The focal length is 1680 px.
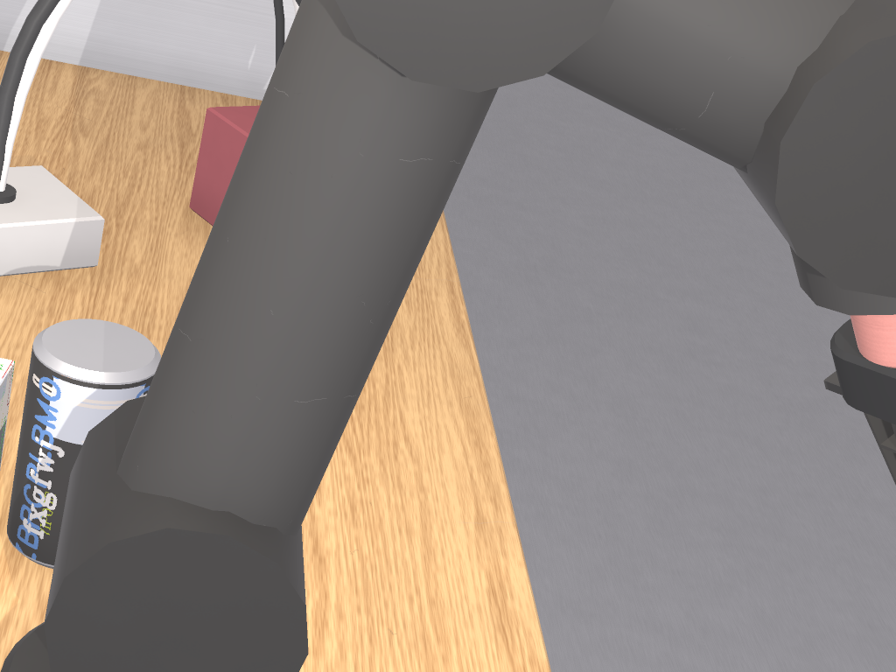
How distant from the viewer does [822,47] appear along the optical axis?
0.624 meters

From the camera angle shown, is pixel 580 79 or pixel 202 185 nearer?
pixel 580 79

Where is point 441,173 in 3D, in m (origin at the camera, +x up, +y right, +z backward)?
(0.062, -0.003, -0.643)

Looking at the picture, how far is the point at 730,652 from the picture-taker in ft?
8.068

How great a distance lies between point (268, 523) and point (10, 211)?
569 millimetres

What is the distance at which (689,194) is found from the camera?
431.0 centimetres

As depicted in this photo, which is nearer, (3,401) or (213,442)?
(213,442)

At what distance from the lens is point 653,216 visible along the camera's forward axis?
13.436 feet

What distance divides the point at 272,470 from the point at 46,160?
0.787 metres

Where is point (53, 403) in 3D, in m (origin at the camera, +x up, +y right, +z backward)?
(-0.034, -0.200, -0.852)

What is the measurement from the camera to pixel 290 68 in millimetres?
634

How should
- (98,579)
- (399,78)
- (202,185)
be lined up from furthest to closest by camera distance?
(202,185) → (98,579) → (399,78)

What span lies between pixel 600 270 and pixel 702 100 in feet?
10.087

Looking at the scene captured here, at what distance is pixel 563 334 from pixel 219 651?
2667mm

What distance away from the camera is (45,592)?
2.873 ft

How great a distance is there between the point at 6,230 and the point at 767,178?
0.686 m

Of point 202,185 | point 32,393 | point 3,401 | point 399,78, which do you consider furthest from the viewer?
point 202,185

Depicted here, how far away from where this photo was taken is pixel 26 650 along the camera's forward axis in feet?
2.546

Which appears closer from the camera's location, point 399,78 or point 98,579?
point 399,78

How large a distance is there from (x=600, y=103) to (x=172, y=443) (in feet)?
14.048

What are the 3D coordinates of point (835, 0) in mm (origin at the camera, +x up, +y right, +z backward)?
(127, 146, -636)

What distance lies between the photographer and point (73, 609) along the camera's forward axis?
2.232 feet

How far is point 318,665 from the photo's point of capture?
2.868 ft
